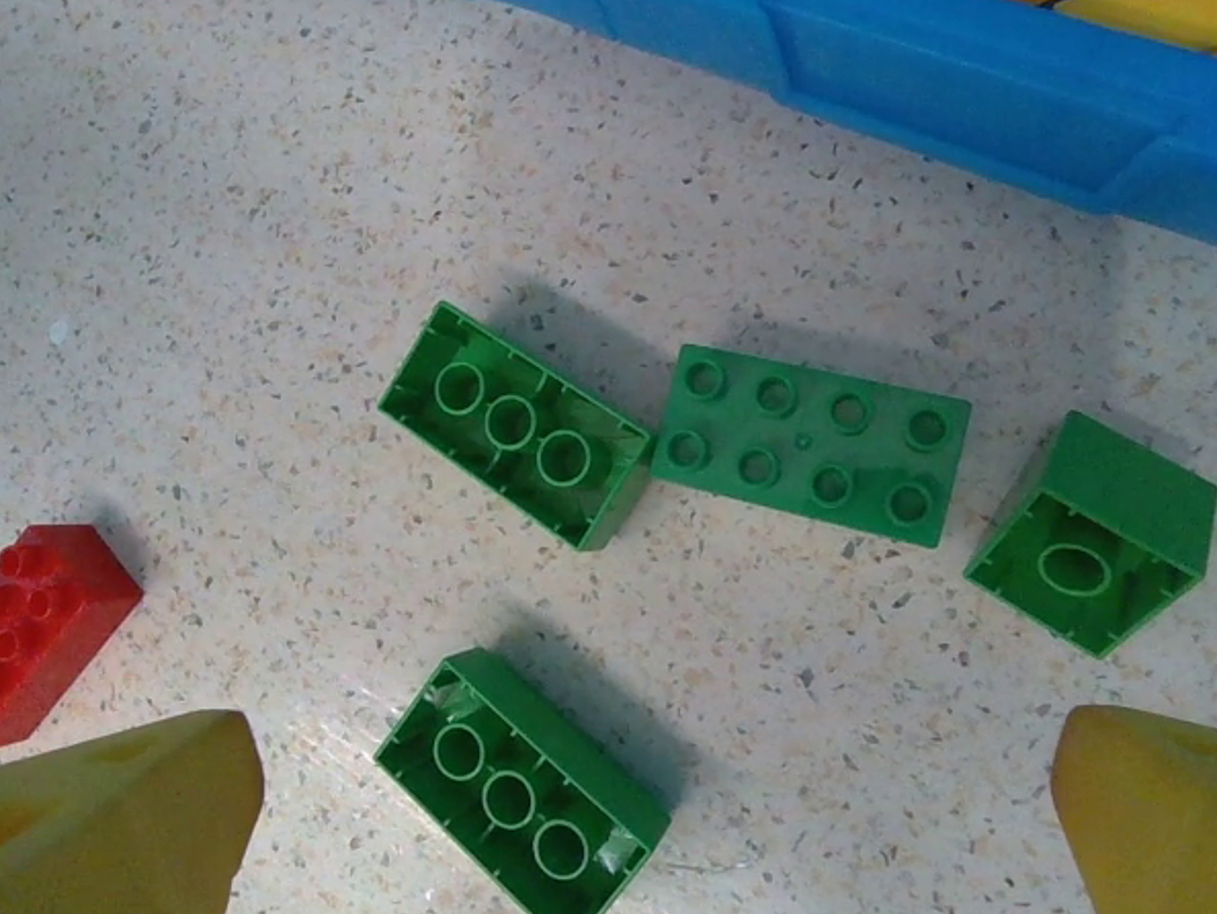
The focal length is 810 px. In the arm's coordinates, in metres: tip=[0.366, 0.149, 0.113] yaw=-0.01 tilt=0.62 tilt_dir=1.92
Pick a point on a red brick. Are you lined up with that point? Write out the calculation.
Red brick: pixel (42, 619)
Where the gripper would land if it went straight down: (755, 647)
Offset right in the picture ≈ -0.196 m
Offset up in the picture ≈ 0.004 m
Picture right, in the arm's axes = (cos(yaw), sin(yaw)) = (cos(-0.01), sin(-0.01)) = (1.000, -0.010)
Picture up, in the arm's axes = (-sin(yaw), cos(yaw)) = (0.010, 1.000)
Move = offset right · picture right + offset up · picture up = -0.196 · (1.000, -0.010) + 0.004 · (0.010, 1.000) = (-0.196, 0.006) m
Goal = tip + move = (0.366, 0.149) + (-0.196, 0.006) = (0.170, 0.155) m
Distance to move = √((-0.196)² + 0.006²) = 0.196 m
Lined up (within 0.02 m)? 0.196 ≥ 0.02, so no
